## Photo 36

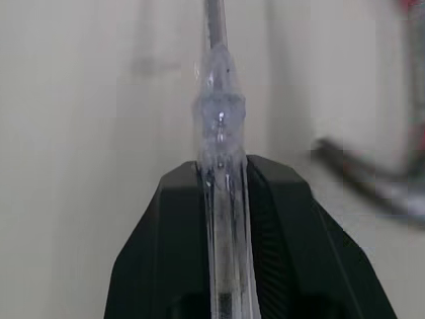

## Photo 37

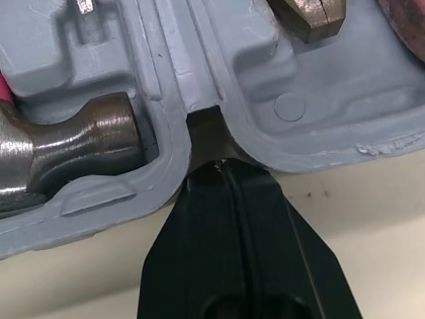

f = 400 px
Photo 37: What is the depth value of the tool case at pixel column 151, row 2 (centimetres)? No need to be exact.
10
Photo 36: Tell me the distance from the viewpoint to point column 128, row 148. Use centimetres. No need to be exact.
15
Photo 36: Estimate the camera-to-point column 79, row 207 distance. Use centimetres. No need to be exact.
14
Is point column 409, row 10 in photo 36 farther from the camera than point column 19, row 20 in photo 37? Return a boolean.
true
